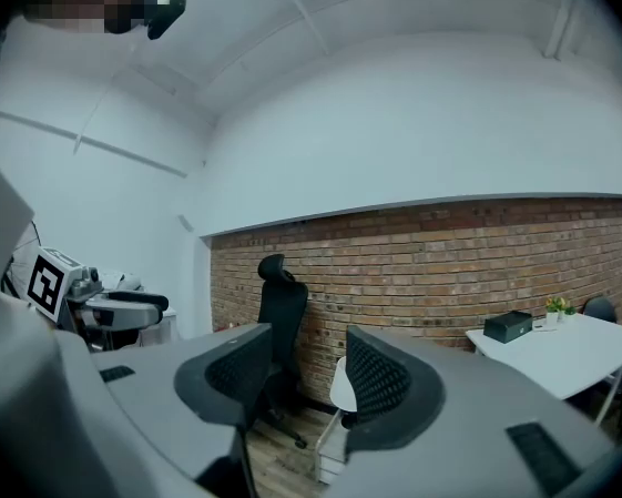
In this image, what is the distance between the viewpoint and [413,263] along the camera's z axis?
858mm

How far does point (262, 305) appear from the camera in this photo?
4.100 ft

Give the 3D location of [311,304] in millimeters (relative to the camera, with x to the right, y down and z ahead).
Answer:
(0, 383, 1131)

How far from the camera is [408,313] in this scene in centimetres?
83.9

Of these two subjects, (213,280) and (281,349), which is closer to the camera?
(281,349)

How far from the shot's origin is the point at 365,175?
2.903 feet

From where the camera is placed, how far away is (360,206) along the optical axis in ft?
2.906

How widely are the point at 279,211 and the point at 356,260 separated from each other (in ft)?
2.016

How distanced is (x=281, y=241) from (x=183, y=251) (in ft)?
3.966

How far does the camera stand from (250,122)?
1.502m

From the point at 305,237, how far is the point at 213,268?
123.5 cm

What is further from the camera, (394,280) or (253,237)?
(253,237)

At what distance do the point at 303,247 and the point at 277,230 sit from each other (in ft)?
0.943

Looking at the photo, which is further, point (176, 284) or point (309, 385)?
point (176, 284)

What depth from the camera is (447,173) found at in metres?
0.675

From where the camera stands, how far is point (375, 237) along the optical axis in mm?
974

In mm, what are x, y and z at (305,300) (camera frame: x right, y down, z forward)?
(-31, 287, 924)
